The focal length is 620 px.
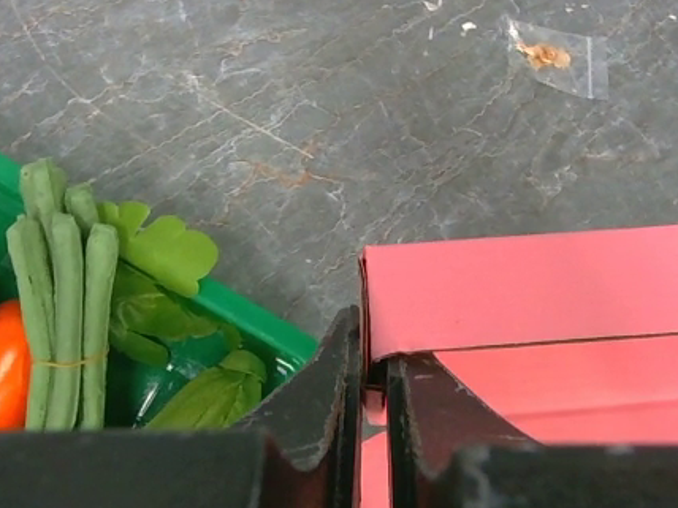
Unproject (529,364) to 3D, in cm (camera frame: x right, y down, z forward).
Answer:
(5.5, 3.2, 17.6)

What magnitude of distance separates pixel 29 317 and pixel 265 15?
0.678 feet

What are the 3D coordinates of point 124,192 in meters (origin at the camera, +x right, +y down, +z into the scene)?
(-0.113, -0.033, 0.335)

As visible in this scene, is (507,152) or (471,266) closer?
(471,266)

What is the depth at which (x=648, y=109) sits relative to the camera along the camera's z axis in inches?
13.94

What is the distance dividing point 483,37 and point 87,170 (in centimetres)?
23.4

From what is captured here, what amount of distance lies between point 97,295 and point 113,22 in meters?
0.175

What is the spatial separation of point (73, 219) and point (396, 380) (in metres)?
0.186

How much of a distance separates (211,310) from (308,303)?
2.85 inches

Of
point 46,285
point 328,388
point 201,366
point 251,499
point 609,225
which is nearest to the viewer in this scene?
point 251,499

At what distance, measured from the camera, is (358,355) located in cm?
11.5

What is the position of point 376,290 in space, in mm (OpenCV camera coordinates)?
(7, 7, 113)

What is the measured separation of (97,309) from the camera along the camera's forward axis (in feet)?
0.847

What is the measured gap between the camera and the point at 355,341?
0.121 metres

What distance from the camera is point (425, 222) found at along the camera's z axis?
33.8 cm

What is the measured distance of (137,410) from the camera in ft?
1.037

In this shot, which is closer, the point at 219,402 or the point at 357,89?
the point at 219,402

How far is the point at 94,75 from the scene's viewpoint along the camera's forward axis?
13.58 inches

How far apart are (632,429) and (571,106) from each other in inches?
9.15

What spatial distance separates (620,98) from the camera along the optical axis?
0.354 m

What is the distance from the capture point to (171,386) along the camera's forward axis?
12.54 inches

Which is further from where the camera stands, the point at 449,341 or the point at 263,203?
the point at 263,203

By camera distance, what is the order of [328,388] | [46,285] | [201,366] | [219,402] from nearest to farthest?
[328,388] → [46,285] → [219,402] → [201,366]
